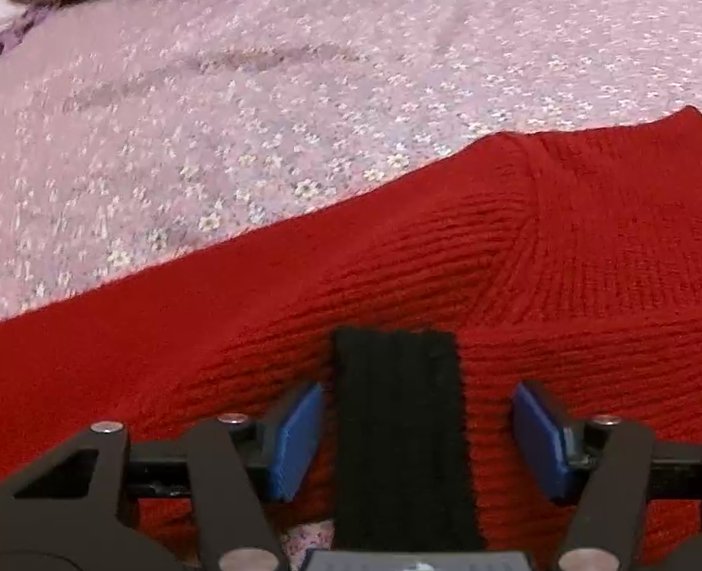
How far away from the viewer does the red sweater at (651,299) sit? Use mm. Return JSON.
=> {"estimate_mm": 180}
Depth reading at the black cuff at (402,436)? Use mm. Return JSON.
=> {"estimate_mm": 135}
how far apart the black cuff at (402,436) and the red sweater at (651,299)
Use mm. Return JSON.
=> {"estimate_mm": 106}
